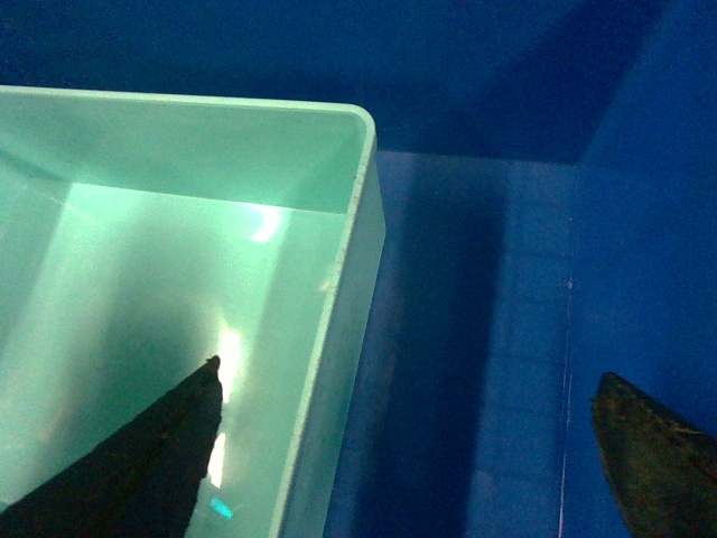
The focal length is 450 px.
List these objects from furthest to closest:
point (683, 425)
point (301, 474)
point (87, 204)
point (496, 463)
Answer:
point (87, 204)
point (496, 463)
point (301, 474)
point (683, 425)

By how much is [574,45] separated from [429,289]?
14.3 centimetres

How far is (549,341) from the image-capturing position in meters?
0.249

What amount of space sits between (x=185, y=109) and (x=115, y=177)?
0.445ft

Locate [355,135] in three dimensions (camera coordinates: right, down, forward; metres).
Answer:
(-0.003, -0.063, 0.198)

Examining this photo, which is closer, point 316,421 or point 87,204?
point 316,421

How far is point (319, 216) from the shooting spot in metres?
0.281

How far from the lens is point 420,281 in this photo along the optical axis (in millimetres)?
272

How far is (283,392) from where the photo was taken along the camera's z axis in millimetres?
260

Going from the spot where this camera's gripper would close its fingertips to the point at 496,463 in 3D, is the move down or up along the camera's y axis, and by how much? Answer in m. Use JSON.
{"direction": "down", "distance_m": 0.076}

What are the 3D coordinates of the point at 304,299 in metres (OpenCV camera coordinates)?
(-0.035, 0.013, 0.272)

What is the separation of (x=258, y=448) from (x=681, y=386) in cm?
20.9

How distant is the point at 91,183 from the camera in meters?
0.331

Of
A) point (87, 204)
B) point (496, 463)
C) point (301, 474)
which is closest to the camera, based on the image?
point (301, 474)

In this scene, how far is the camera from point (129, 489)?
0.220 ft

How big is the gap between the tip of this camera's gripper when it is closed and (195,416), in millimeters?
44

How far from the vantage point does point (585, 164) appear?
0.251 metres

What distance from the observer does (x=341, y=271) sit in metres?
0.174

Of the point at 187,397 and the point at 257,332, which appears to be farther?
the point at 257,332

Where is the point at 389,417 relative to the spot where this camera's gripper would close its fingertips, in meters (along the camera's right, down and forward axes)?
(0.006, 0.056, 0.153)

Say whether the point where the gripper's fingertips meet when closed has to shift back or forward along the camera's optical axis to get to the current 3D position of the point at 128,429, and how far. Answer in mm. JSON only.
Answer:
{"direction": "back", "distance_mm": 25}

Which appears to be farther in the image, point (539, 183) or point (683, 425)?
point (539, 183)

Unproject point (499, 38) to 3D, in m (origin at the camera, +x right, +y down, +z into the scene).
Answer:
(0.060, -0.104, 0.193)

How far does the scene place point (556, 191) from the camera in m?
0.269

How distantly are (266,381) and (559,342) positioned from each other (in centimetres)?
16.9

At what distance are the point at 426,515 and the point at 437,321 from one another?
0.105m

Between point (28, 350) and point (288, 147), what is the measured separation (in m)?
0.242
